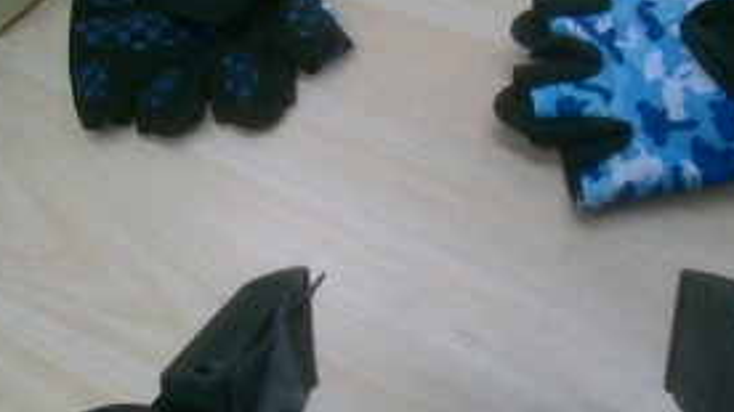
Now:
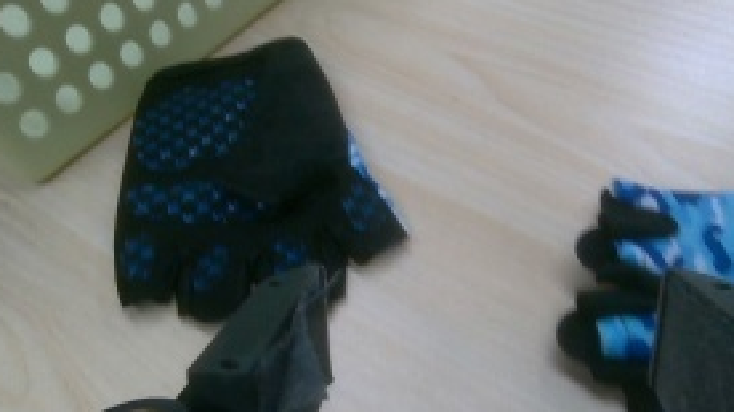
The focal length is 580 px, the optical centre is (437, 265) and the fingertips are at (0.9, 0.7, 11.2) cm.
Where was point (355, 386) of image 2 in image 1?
[307, 174]
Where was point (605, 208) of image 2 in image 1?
out of view
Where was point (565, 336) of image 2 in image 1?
[502, 109]
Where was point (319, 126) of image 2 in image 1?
out of view
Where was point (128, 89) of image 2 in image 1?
out of view
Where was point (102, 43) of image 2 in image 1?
out of view
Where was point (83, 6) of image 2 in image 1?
out of view
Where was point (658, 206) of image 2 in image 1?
out of view
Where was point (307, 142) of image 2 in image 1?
out of view
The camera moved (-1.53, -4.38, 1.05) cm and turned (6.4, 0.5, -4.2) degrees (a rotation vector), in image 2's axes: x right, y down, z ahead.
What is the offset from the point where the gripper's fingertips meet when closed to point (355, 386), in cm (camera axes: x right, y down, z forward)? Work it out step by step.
Same point in image 1: (307, 174)
Lens distortion: small
With the camera's turn undone = (307, 174) rotated by (-6.4, -0.5, 4.2) degrees = (308, 230)
Disparity in y = 230 - 386 = -156 px
Pixels from centre = 230 - 265 = -35 px
Depth = (focal length * move down - pixels from centre * move ahead) / disparity = (580 * (-4.38) - (-35) * 1.05) / (-156) = (-2540.4 - (-36.75)) / (-156) = -2503.65 / (-156) = 16.0 cm
Right of the camera = (x - centre x) * depth / focal length = (355 - 437) * 16.0 / 580 = -2.3 cm
Down from the camera = (y - centre y) * depth / focal length = (386 - 265) * 16.0 / 580 = 3.3 cm
Offset = (right, down, depth) - fingertips = (-2.3, 3.3, 16.0) - (0.9, 0.7, 11.2) = (-3.2, 2.6, 4.8) cm
Is that point where the fingertips would close? no
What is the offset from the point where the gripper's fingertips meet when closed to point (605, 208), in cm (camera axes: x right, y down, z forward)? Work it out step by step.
Same point in image 1: out of view, so can't triangulate
Estimated depth: about 17.4 cm
Right of the camera = (x - centre x) * depth / focal length = (605 - 437) * 17.4 / 580 = 5.0 cm
Down from the camera = (y - centre y) * depth / focal length = (208 - 265) * 17.4 / 580 = -1.7 cm
Offset = (right, down, depth) - fingertips = (5.0, -1.7, 17.4) - (0.9, 0.7, 11.2) = (4.1, -2.4, 6.2) cm
Is that point where the fingertips would close? no
